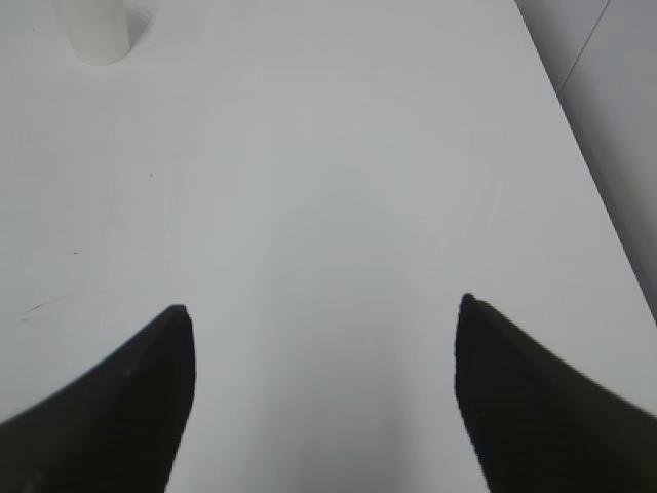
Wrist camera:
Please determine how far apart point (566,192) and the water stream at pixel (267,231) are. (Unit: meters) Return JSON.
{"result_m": null}
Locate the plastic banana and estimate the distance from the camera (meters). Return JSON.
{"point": null, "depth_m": null}
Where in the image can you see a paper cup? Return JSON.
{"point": [99, 30]}
